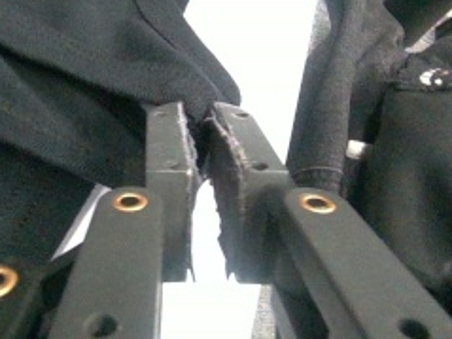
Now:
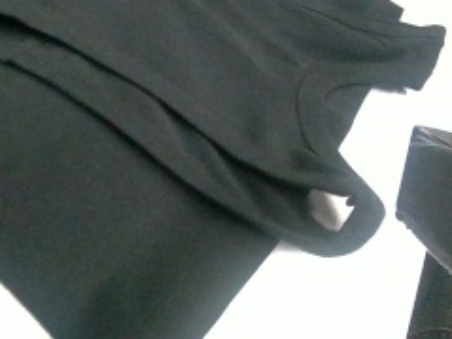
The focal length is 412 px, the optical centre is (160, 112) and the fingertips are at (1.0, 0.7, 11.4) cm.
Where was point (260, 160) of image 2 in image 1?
[67, 56]
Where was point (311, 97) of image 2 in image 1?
out of view
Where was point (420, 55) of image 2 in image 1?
out of view
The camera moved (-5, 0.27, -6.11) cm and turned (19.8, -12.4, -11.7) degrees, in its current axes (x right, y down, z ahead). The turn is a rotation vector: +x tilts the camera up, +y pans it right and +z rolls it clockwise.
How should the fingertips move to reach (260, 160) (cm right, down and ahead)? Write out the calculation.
Same point in image 1: (67, 56)
Lens distortion: small
Corrected for the turn = (67, 56) rotated by (-19.8, 12.4, 11.7) degrees = (156, 191)
Parallax in x = 156 − 260 = -104 px
Pixels from centre = 156 − 160 = -4 px
Depth = (focal length × move right − pixels from centre × move ahead) / parallax = (412 × (-5) − (-4) × (-6.11)) / (-104) = (-2060 − 24.44) / (-104) = -2084.44 / (-104) = 20.0 cm
Right of the camera = (x − centre x) × depth / focal length = (260 − 160) × 20.0 / 412 = 4.9 cm
Down from the camera = (y − centre y) × depth / focal length = (160 − 112) × 20.0 / 412 = 2.3 cm
From the fingertips = (right, down, depth) − fingertips = (4.9, 2.3, 20.0) − (1.0, 0.7, 11.4) = (3.9, 1.6, 8.6) cm
If I closed now, would that point be between the fingertips? no
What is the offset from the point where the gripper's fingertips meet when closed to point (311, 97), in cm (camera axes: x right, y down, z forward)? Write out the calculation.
Same point in image 1: out of view, so can't triangulate
Depth by eye ≈ 24.8 cm
Right of the camera = (x − centre x) × depth / focal length = (311 − 160) × 24.8 / 412 = 9.1 cm
Down from the camera = (y − centre y) × depth / focal length = (97 − 112) × 24.8 / 412 = -0.9 cm
From the fingertips = (right, down, depth) − fingertips = (9.1, -0.9, 24.8) − (1.0, 0.7, 11.4) = (8.1, -1.6, 13.4) cm
If I closed now, would that point be between the fingertips? no
